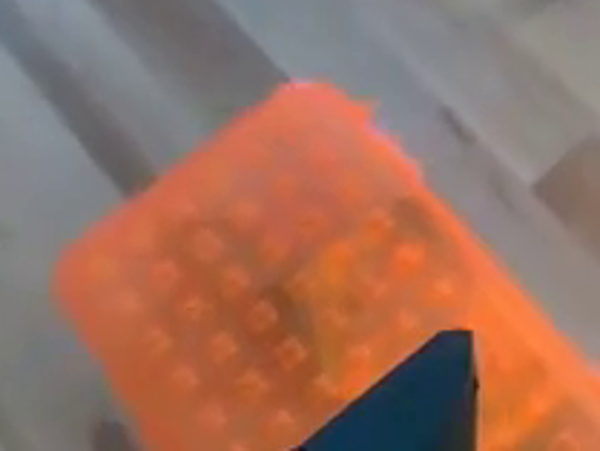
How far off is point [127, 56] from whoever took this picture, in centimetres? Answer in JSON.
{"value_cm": 45.5}
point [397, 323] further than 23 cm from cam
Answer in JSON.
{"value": true}
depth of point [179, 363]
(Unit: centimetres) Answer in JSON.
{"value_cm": 34.1}
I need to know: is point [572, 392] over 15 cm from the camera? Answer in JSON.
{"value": true}
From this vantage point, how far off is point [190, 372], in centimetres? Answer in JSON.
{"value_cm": 33.9}
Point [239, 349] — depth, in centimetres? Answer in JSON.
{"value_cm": 33.6}
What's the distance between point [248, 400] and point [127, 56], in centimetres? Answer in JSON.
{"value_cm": 19.4}
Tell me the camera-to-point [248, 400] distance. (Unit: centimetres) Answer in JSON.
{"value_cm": 33.1}
